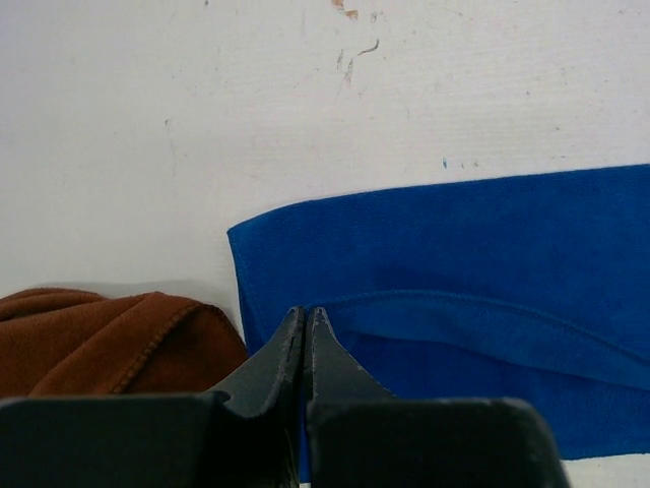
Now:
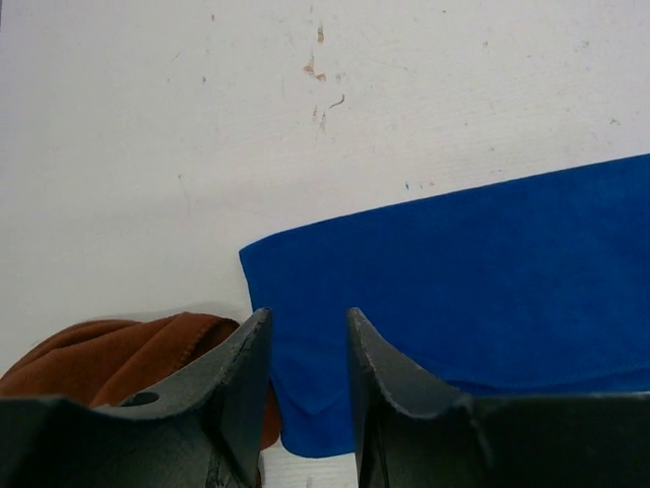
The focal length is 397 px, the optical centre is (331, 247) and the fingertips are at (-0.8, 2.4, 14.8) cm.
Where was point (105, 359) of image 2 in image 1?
[51, 341]
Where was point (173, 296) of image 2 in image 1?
[146, 268]
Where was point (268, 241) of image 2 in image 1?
[266, 215]
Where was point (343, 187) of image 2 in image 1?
[366, 157]
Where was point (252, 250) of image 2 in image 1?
[246, 228]
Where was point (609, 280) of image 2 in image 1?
out of view
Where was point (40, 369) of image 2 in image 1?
out of view
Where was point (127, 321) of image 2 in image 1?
[87, 294]
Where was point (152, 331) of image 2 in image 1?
[113, 314]
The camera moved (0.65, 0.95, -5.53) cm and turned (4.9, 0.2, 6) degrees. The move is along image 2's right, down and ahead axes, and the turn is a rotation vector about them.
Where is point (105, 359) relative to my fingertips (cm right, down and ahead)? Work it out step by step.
In image 1: (51, 341)
Lens distortion: small
With the camera's turn undone = (51, 341) rotated by (-4.9, -0.2, -6) degrees = (55, 408)
Disparity in x = 55 - 105 = -50 px
Pixels from centre = 55 - 331 = -276 px
Depth = (focal length * move right - pixels from centre * move ahead) / disparity = (397 * 0.65 - (-276) * (-5.53)) / (-50) = (258.05 - 1526.28) / (-50) = -1268.23 / (-50) = 25.4 cm
Right of the camera ~ -14.7 cm
Down from the camera ~ 7.3 cm
From the fingertips = (right, down, depth) - fingertips = (-14.7, 7.3, 25.4) - (-0.8, 2.4, 14.8) = (-13.9, 4.9, 10.6) cm
Would the fingertips close on that exact spot? no
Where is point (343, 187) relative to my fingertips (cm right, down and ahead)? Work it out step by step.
In image 1: (366, 157)
Lens distortion: small
With the camera's turn undone = (366, 157) rotated by (-4.9, -0.2, -6) degrees = (356, 189)
Disparity in x = 356 - 343 = 13 px
Pixels from centre = 356 - 331 = 25 px
Depth = (focal length * move right - pixels from centre * move ahead) / disparity = (397 * 0.65 - 25 * (-5.53)) / 13 = (258.05 - (-138.25)) / 13 = 396.3 / 13 = 30.5 cm
Right of the camera = (x - centre x) * depth / focal length = (343 - 331) * 30.5 / 397 = 0.9 cm
Down from the camera = (y - centre y) * depth / focal length = (187 - 247) * 30.5 / 397 = -4.6 cm
From the fingertips = (right, down, depth) - fingertips = (0.9, -4.6, 30.5) - (-0.8, 2.4, 14.8) = (1.7, -7.0, 15.7) cm
Would the fingertips close on that exact spot? no
